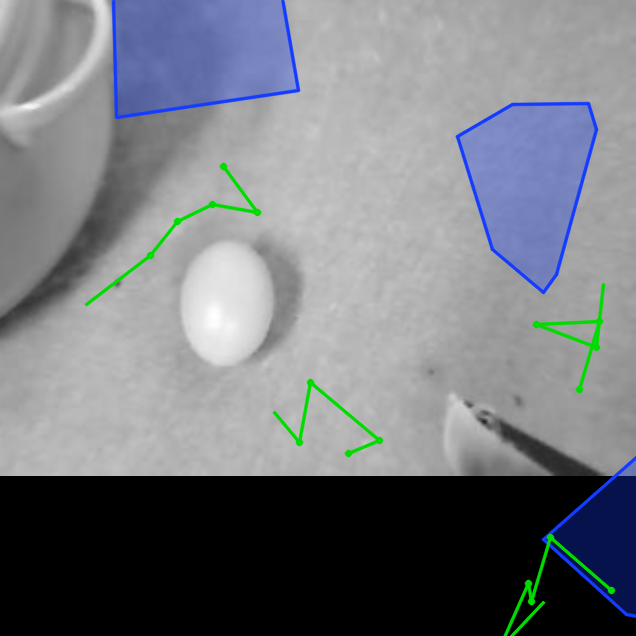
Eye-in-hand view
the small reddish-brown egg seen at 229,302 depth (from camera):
32.9 centimeters
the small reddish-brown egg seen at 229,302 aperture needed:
4.3 centimeters
